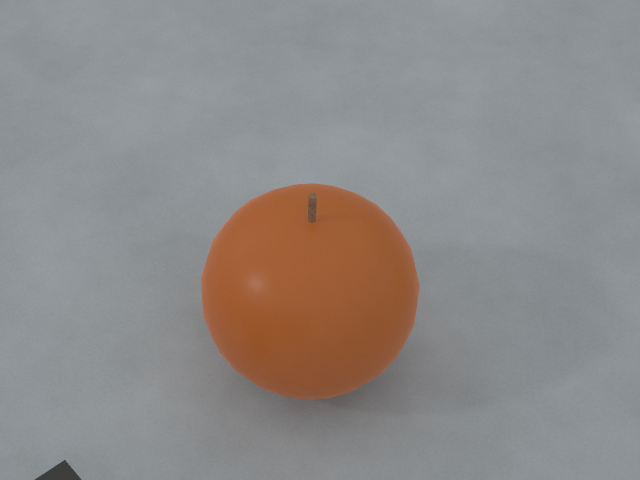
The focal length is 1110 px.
In this picture, how far from the camera is the spot at x=322, y=249? In mm, please. A rough figure will do. Format: JSON
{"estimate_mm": 334}
what depth is the spot at x=214, y=261 at
In mm, please. A rough figure will do. Format: JSON
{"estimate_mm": 349}
Estimate how far from the lens the spot at x=59, y=12 is. In mm, please. A rough figure will do. Format: JSON
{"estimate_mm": 524}
From where the camera sits, does the spot at x=194, y=298 lie nearer than the spot at x=388, y=324? Format: JSON
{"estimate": false}
Need depth of the spot at x=390, y=337 from the camera. In mm, please. A rough figure will do. Format: JSON
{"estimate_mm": 343}
Report the point-to-point distance between the spot at x=59, y=12 and the spot at x=273, y=212. In mm, please. A rough figure will do. Format: JSON
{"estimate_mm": 232}
